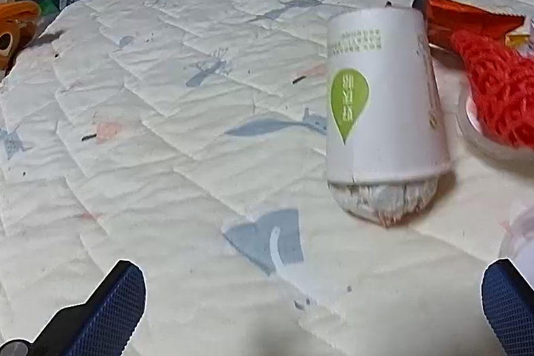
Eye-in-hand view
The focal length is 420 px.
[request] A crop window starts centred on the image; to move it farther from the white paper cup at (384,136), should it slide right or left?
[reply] left
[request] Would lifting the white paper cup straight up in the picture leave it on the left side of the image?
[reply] no
